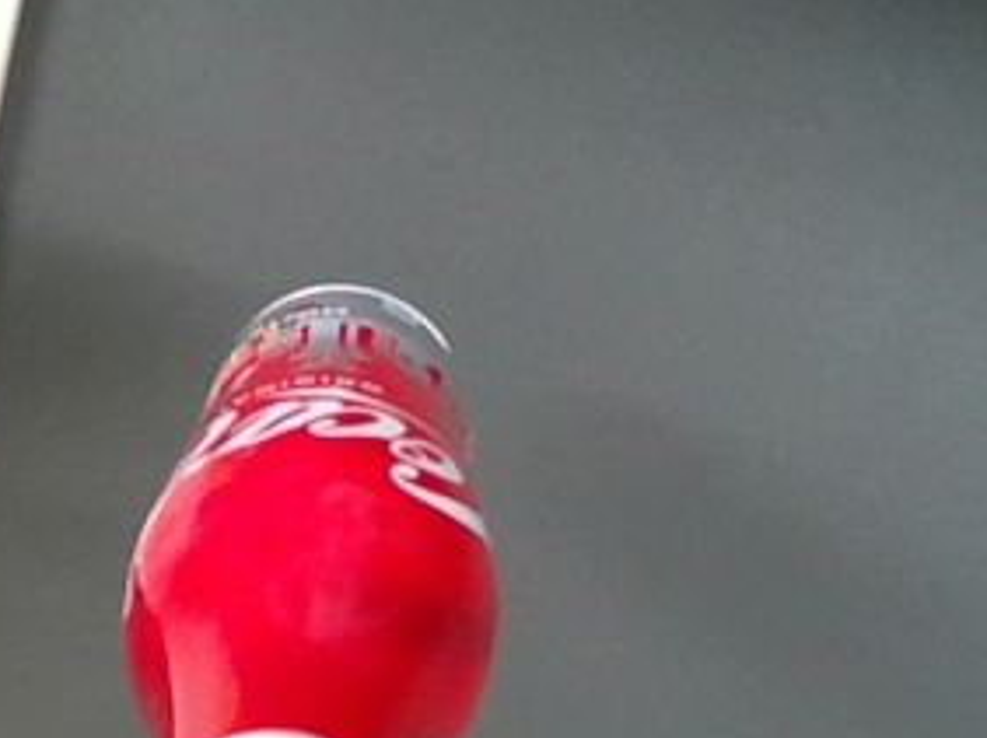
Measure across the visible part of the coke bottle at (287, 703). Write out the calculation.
Physical size ≈ 4.0 cm
Edge pixels: (139, 691), (470, 718)
Size in pixels = √((470 - 139)² + (718 - 691)²) = 332 px
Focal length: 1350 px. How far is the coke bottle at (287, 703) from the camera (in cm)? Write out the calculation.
Distance = focal length · physical size / size in pixels = 1350 · 4.0 / 332 = 16.3 cm
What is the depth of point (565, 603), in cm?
47.5
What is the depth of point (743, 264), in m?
0.446
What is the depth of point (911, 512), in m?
0.464
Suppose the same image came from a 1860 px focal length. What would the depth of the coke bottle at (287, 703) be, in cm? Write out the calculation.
Distance = focal length · physical size / size in pixels = 1860 · 4.0 / 332 = 22.4 cm
